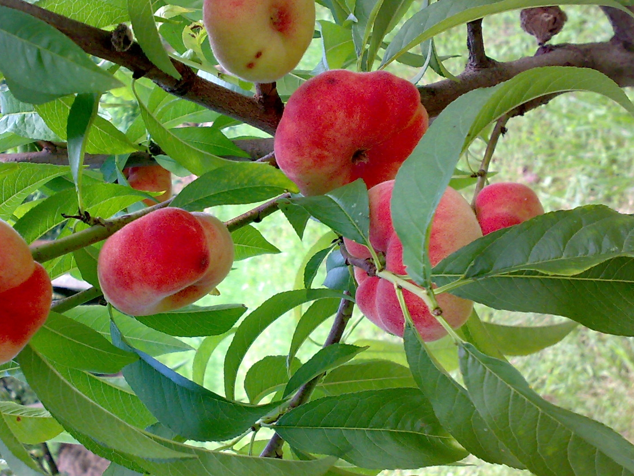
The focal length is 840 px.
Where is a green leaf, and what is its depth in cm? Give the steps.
Location: (476, 11)
Opposite edges: (391, 40), (619, 2)
Apparent span = sqrt((619 - 391)^2 + (40 - 2)^2) = 231 px
Real span ≈ 9.1 cm
Depth = focal length * real span / apparent span = 840 * 9.1 / 231 = 33.1 cm
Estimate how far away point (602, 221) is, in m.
0.287
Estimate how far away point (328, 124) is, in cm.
33.1
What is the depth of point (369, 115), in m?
0.331
